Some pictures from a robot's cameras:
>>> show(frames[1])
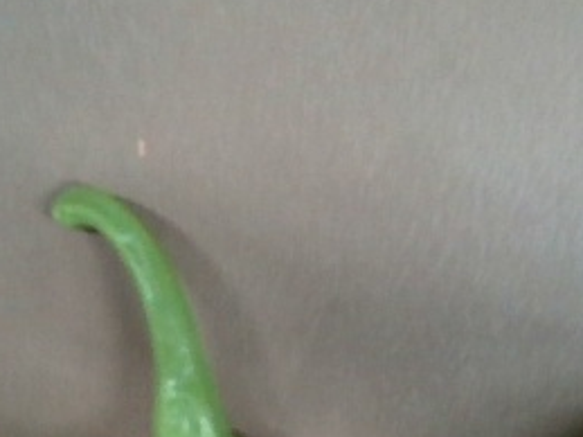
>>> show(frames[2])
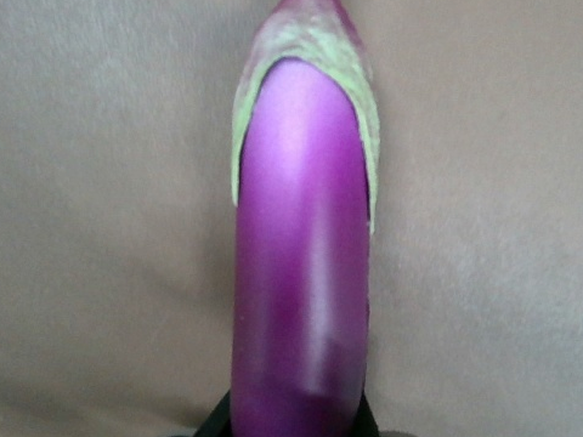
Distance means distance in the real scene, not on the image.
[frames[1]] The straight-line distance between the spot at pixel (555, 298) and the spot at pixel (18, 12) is 99 millimeters.
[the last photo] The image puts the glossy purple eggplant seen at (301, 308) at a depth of 107 millimeters.
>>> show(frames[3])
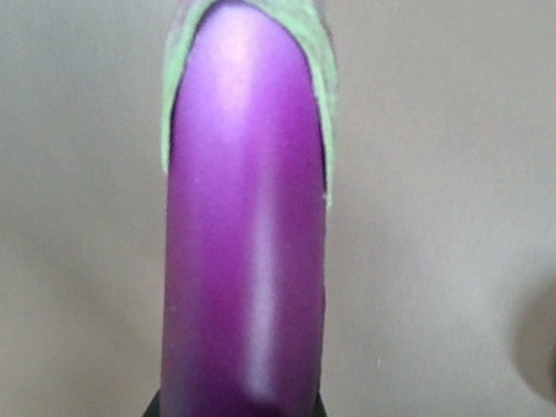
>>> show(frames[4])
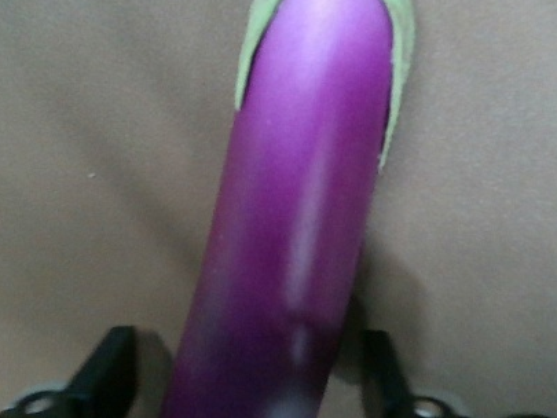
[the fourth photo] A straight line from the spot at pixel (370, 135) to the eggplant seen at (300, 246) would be 27 millimeters long.
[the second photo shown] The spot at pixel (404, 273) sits 146 millimeters from the camera.
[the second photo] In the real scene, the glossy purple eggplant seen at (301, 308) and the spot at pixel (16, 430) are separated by 110 millimeters, point to point.
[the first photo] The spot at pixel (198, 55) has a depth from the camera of 141 millimeters.
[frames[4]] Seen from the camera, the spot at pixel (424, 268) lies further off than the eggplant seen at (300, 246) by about 37 millimeters.
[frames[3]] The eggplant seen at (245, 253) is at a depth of 110 millimeters.
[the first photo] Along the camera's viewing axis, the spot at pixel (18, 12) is 138 millimeters out.
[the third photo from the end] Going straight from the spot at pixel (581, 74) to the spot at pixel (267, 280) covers 115 millimeters.
